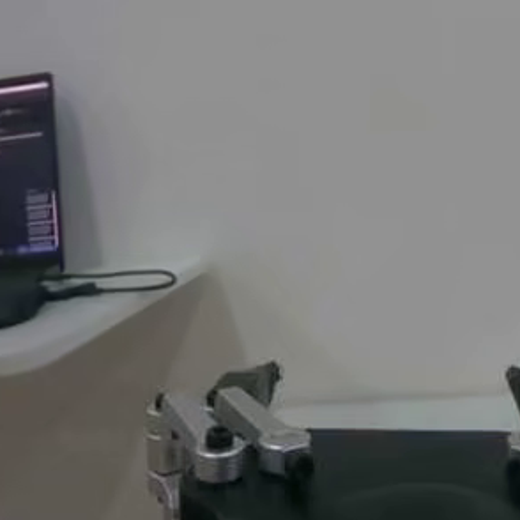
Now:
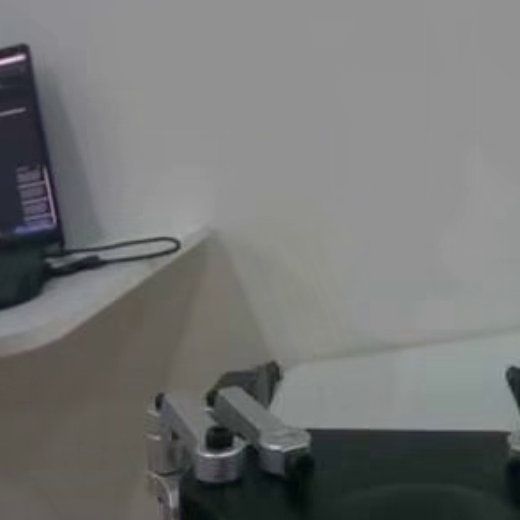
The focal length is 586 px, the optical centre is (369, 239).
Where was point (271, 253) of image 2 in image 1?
[265, 294]
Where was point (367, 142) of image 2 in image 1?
[368, 194]
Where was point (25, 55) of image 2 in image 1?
[48, 83]
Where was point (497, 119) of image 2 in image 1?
[496, 183]
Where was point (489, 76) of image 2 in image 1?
[491, 142]
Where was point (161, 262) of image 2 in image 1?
[156, 295]
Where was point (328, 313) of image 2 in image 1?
[315, 359]
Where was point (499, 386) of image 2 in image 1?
hidden
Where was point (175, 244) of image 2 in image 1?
[171, 278]
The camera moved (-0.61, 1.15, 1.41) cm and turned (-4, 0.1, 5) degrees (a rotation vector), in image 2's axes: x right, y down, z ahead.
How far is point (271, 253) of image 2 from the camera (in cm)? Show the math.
Match in image 1: (265, 294)
Lens distortion: small
With the camera's turn undone = (265, 294) rotated by (4, -0.1, -5) degrees = (268, 262)
Disparity in y = 262 - 253 = 9 px, too small to triangulate
Estimated depth ≈ 71.5 cm
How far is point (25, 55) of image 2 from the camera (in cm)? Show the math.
Match in image 1: (48, 83)
Lens distortion: small
With the camera's turn undone = (48, 83) rotated by (4, -0.1, -5) degrees = (26, 68)
Disparity in y = 68 - 55 = 13 px
Pixels from centre = 68 - 239 = -171 px
Depth = (focal length * move down - pixels from centre * move ahead) / disparity = (586 * 1.15 - (-171) * 1.41) / 13 = (673.9 - (-241.11)) / 13 = 915.01 / 13 = 70.4 cm
